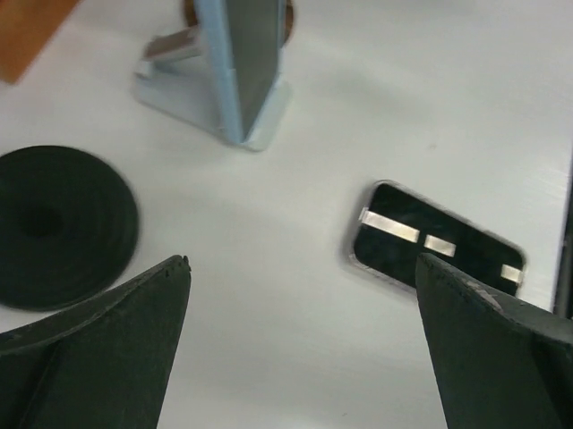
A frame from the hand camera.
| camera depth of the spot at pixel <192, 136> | 0.300 metres. |
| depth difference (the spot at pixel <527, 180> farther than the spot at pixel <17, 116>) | 0.061 metres. |
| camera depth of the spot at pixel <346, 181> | 0.313 metres. |
